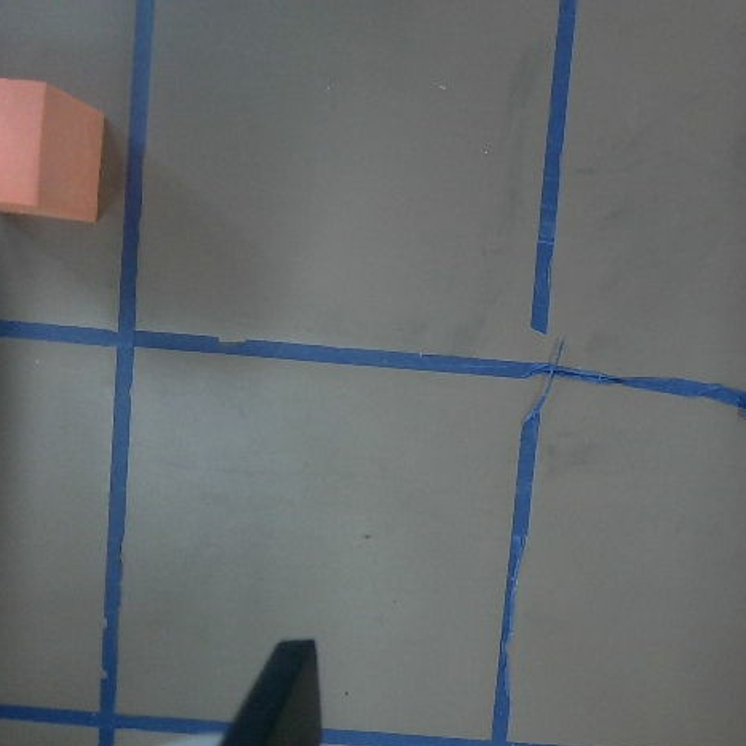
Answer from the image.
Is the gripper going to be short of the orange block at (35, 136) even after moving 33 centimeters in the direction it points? no
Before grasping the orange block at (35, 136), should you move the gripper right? no
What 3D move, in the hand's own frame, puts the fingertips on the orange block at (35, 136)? 24.0 centimeters left, 16.1 centimeters up, 22.8 centimeters forward
